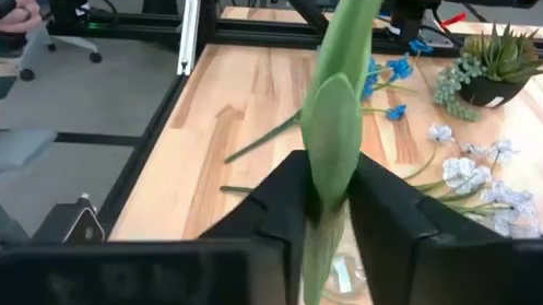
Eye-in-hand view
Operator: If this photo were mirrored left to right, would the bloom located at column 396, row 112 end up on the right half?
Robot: no
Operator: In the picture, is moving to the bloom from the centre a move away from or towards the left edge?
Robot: away from
